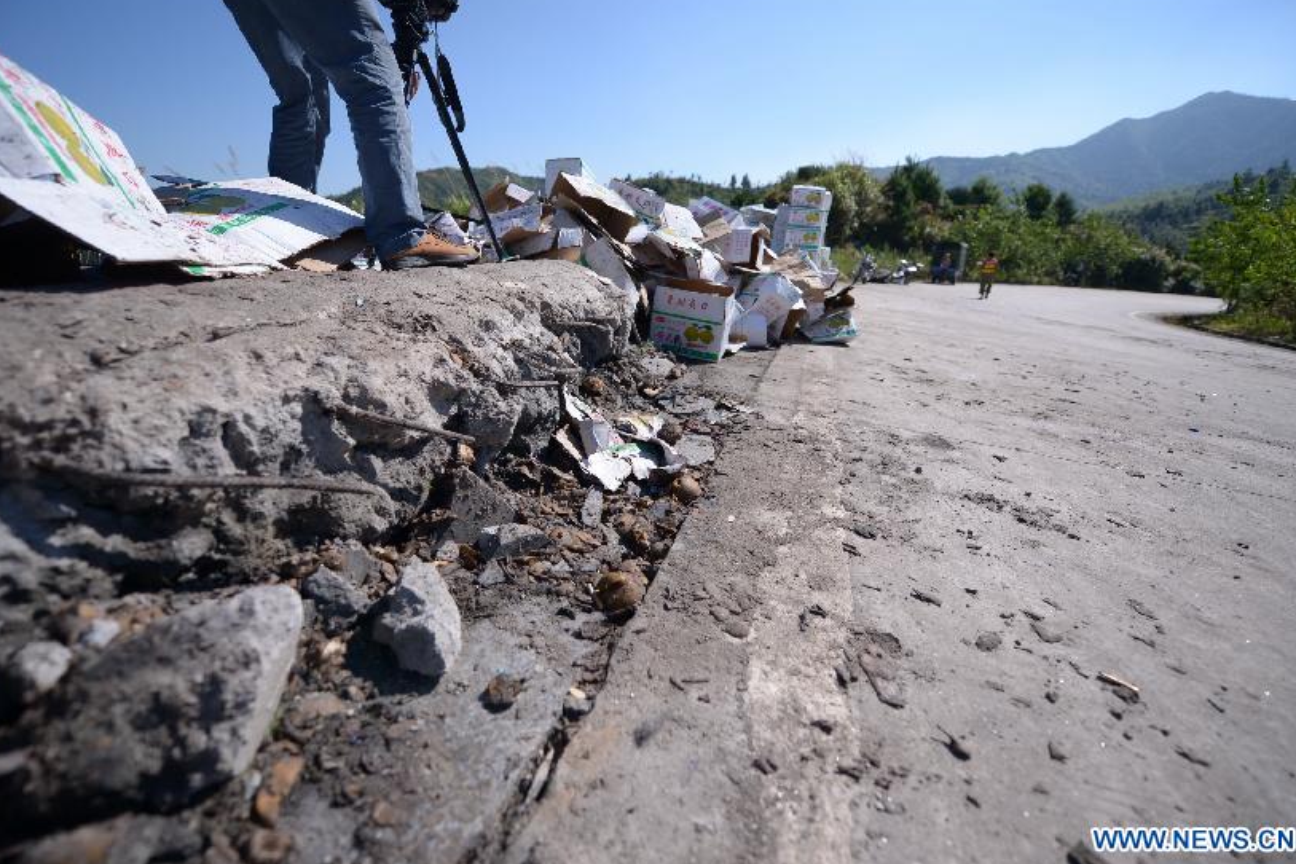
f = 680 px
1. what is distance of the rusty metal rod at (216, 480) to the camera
Around 758 millimeters
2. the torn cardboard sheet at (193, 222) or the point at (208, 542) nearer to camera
The point at (208, 542)
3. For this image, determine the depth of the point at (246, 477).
Around 784 millimeters
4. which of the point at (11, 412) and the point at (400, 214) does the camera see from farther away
The point at (400, 214)
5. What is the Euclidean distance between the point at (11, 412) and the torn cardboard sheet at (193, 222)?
Around 736 millimeters
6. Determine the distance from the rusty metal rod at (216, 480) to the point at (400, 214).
Around 881 millimeters
